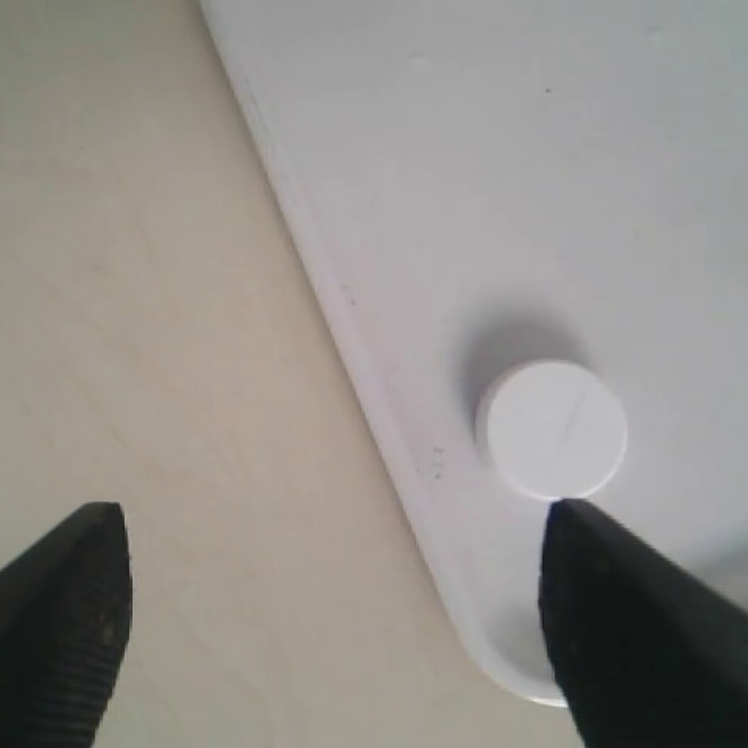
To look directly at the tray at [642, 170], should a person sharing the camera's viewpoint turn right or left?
right

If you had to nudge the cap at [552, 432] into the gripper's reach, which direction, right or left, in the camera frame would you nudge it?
left

